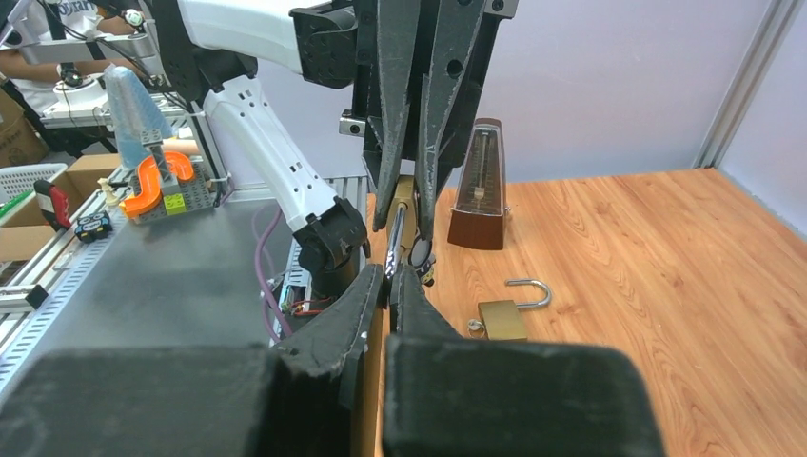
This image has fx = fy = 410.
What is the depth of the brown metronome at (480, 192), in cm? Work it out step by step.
Real size: about 21.1 cm
Endpoints: (475, 249), (487, 118)
Size in pixels = sqrt((487 - 475)^2 + (249 - 118)^2) = 132 px
Distance from the camera = focal length * real size / size in pixels = 410 * 21.1 / 132 = 65.5 cm
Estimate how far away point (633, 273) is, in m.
0.617
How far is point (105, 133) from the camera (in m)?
1.178
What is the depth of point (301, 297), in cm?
61.6
